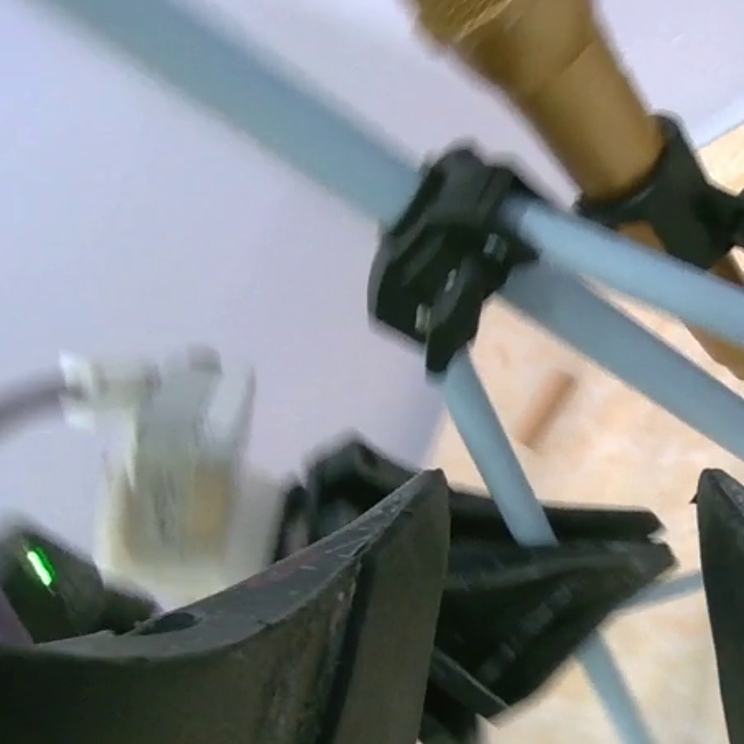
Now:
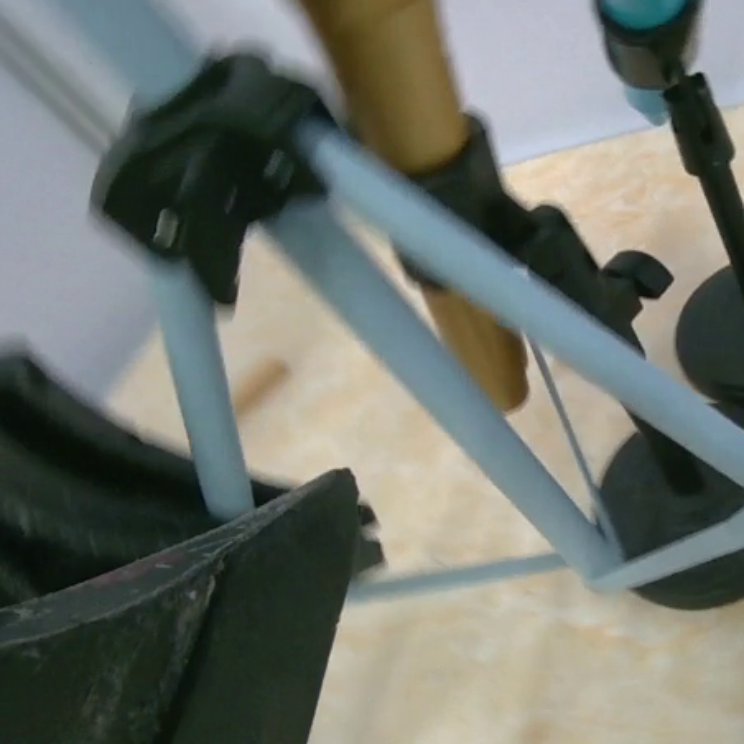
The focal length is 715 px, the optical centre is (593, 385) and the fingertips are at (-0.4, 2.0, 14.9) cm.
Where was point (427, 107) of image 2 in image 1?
[616, 132]
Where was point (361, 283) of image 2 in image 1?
[584, 316]
